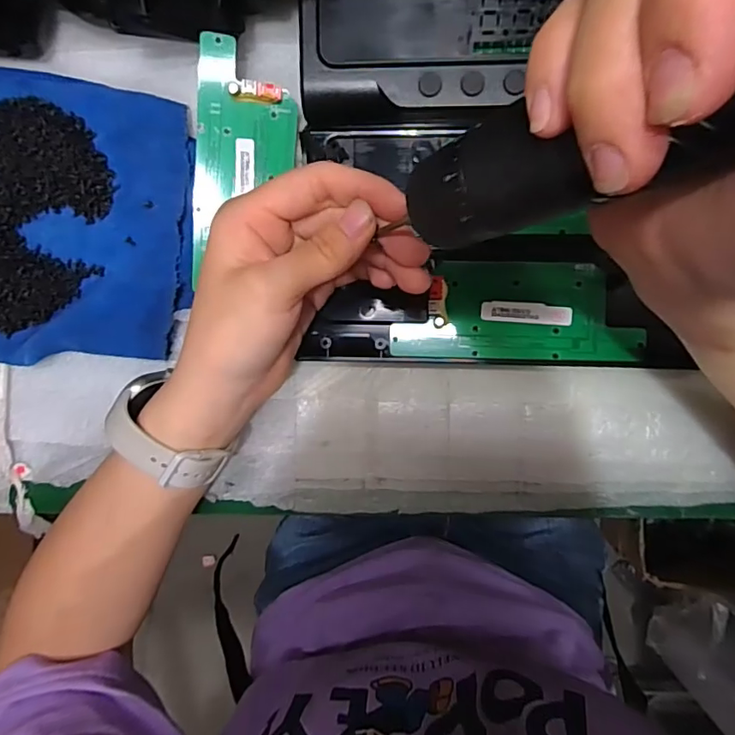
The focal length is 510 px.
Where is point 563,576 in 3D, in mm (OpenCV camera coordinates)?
(174, 186, 457)

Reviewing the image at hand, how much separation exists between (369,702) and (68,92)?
39.3 cm

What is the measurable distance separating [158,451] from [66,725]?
14.8cm

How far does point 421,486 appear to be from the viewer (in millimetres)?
308

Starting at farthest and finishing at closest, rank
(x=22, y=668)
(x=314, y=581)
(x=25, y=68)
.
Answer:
(x=314, y=581) → (x=25, y=68) → (x=22, y=668)

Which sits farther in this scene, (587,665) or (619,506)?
(587,665)

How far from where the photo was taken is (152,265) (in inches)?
12.02

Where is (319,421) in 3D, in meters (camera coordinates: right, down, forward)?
(-0.029, 0.032, 0.308)

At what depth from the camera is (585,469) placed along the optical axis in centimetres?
29.9

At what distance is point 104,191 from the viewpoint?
1.008 ft

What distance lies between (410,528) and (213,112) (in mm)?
380

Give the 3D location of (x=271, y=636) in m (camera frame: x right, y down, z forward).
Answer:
(-0.084, 0.235, 0.449)

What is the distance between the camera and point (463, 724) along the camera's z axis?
26.3 centimetres

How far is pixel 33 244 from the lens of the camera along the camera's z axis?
313 millimetres

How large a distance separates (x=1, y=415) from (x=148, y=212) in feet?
0.513

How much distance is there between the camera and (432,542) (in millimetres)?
453

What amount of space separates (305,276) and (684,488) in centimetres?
25.1

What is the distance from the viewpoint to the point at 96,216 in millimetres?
309

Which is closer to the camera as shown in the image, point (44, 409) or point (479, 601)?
point (44, 409)

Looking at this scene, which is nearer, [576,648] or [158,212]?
[158,212]

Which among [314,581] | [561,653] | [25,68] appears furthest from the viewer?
[314,581]

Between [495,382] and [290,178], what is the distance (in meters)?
0.163

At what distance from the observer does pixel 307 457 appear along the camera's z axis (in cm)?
31.1
